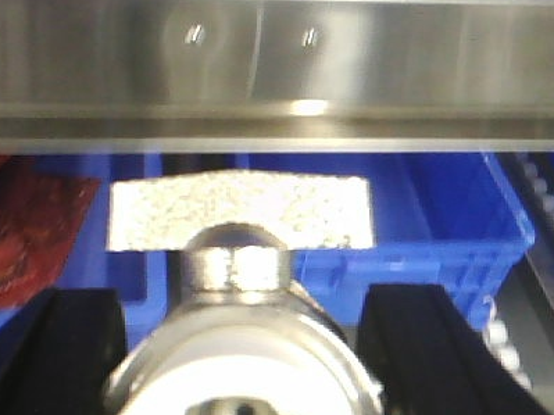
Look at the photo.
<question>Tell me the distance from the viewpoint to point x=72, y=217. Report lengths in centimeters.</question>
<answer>84.4 centimeters.</answer>
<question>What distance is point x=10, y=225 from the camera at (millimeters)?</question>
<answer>826 millimeters.</answer>
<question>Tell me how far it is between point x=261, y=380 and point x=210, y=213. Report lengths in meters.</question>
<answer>0.027 meters.</answer>
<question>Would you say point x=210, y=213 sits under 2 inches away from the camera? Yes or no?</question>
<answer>No.</answer>
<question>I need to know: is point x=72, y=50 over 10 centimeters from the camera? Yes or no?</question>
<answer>Yes.</answer>
